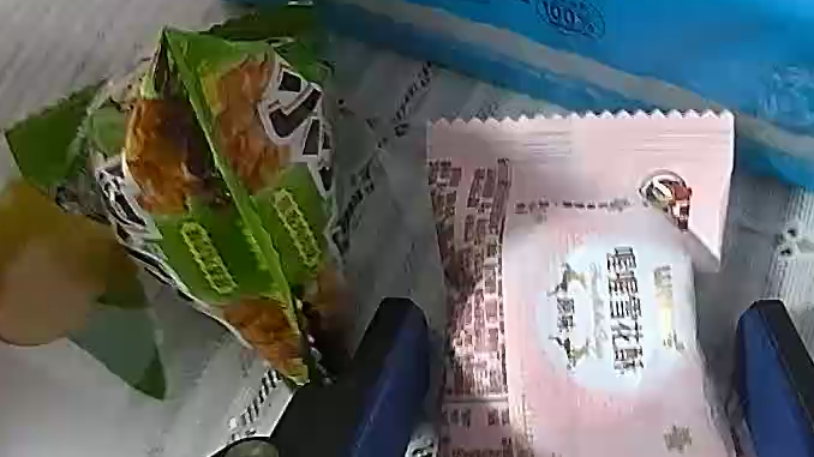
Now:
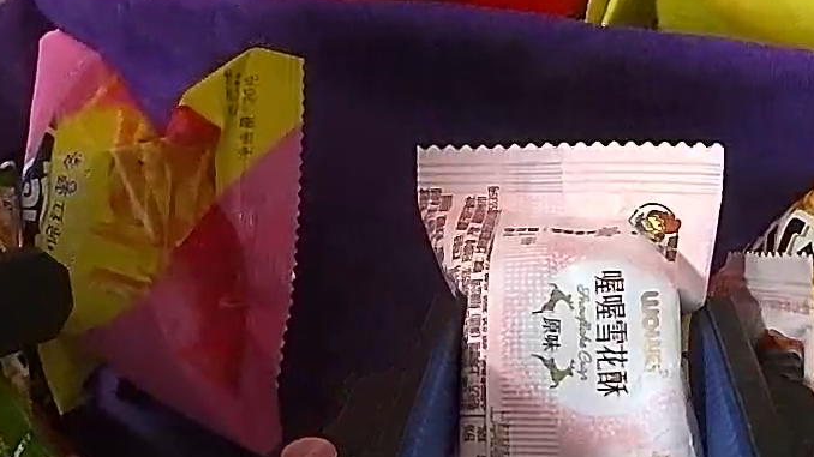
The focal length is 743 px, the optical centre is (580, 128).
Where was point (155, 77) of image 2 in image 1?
out of view
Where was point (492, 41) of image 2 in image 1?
out of view
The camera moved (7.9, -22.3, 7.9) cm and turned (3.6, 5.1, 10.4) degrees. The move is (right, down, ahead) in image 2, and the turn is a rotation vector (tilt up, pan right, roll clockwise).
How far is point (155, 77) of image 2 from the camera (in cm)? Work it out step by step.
Match in image 1: out of view, so can't triangulate
Depth by eye ≈ 22.1 cm
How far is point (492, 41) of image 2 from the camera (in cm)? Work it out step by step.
Match in image 1: out of view, so can't triangulate
Depth by eye ≈ 19.3 cm
